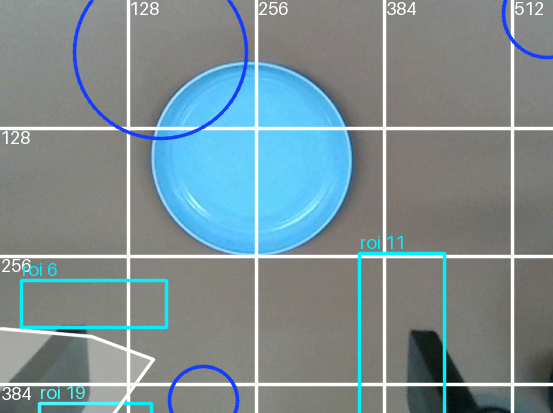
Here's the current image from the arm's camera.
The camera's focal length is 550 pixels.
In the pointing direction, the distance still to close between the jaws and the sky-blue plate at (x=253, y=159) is three hundred ninety-nine millimetres.
